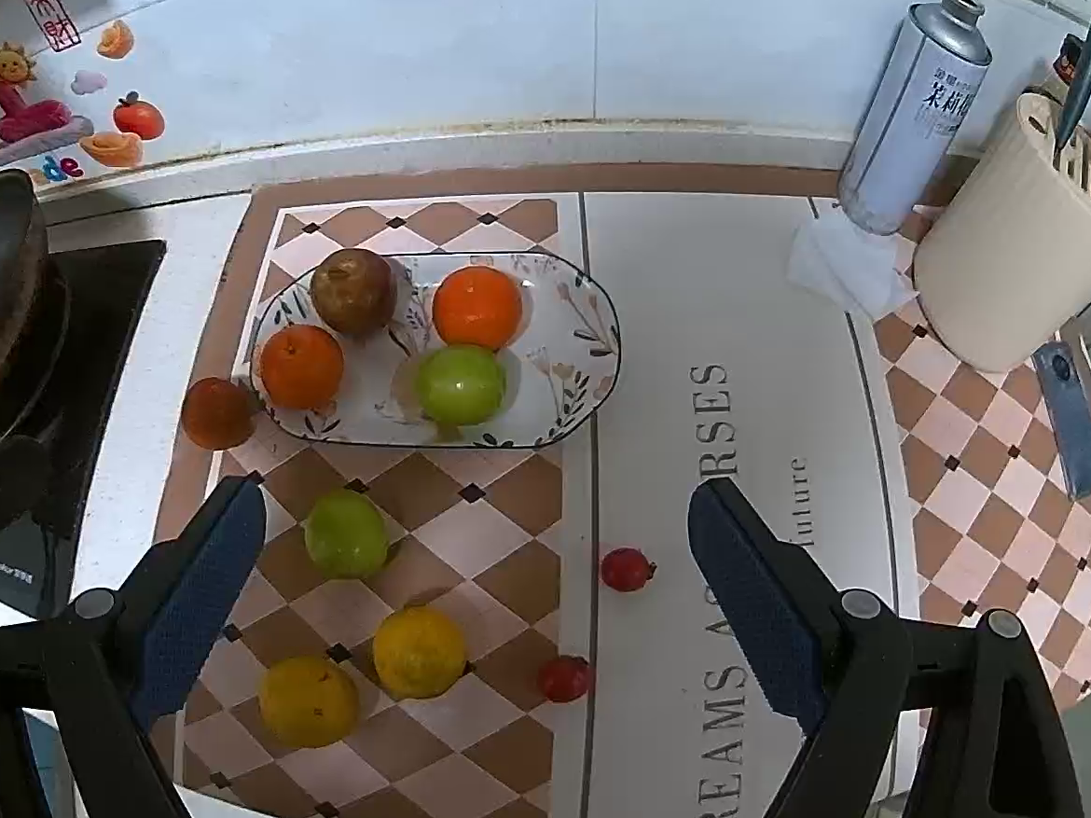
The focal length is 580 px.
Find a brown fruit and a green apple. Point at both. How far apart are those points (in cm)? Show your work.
Brown fruit: at (352, 291), depth: about 40.6 cm
Green apple: at (460, 384), depth: about 36.5 cm
Difference across the image: about 9.9 cm
Depth difference = 40.6 - 36.5 = 4.1 cm
Straight-line distance = sqrt(difference across the image^2 + depth difference^2) = sqrt(9.9^2 + 4.1^2) = 10.7 cm
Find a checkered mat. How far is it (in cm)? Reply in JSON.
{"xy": [478, 532], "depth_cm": 37.1}
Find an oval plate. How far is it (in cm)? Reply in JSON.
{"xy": [585, 382], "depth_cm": 40.2}
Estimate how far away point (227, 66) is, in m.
0.45
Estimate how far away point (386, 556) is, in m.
0.35
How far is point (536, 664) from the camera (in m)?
0.32
